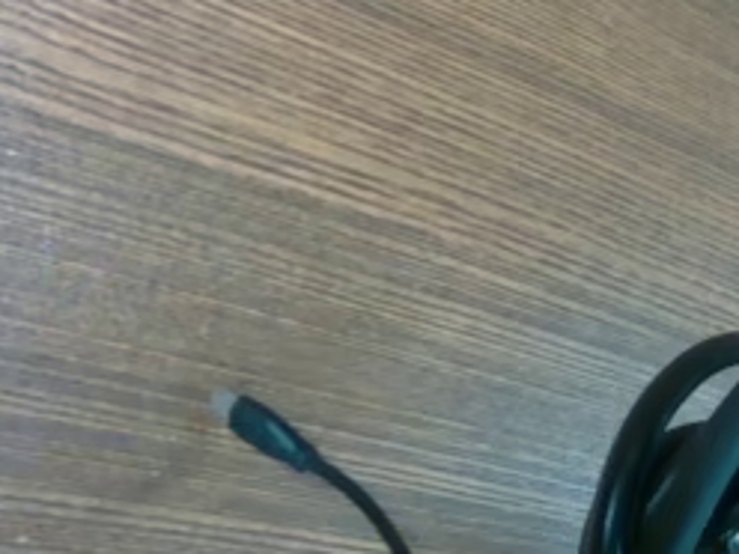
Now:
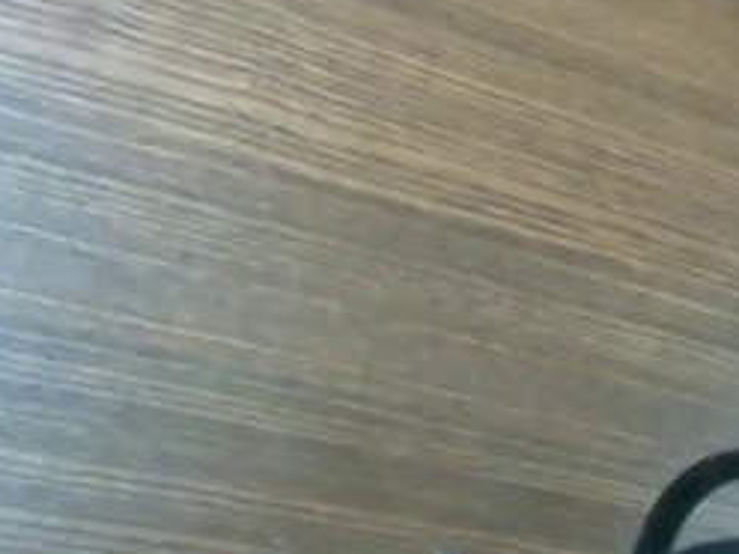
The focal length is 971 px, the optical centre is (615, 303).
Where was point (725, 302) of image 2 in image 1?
[539, 279]
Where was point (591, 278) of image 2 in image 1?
[397, 249]
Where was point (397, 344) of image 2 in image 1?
[174, 317]
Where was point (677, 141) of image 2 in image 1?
[497, 105]
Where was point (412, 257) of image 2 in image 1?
[194, 220]
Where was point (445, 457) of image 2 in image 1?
[226, 442]
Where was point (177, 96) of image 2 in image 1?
out of view
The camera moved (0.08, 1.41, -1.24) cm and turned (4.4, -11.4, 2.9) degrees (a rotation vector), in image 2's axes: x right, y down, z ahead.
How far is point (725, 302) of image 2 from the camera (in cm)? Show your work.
Match in image 1: (539, 279)
Lens distortion: small
Without the rotation = (539, 279) rotated by (-4.4, 11.4, -2.9) degrees = (734, 353)
Shift in y = 353 - 302 = 51 px
Pixels from centre = 353 - 303 = 50 px
Depth = (focal length · move down - pixels from centre · move ahead) / shift = (971 · 1.41 - 50 · (-1.24)) / 51 = (1369.11 - (-62)) / 51 = 1431.11 / 51 = 28.1 cm
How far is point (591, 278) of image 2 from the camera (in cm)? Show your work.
Match in image 1: (397, 249)
Lens distortion: small
Without the rotation = (397, 249) rotated by (-4.4, 11.4, -2.9) degrees = (593, 330)
Shift in y = 330 - 278 = 52 px
Pixels from centre = 330 - 303 = 27 px
Depth = (focal length · move down - pixels from centre · move ahead) / shift = (971 · 1.41 - 27 · (-1.24)) / 52 = (1369.11 - (-33.48)) / 52 = 1402.59 / 52 = 27.0 cm
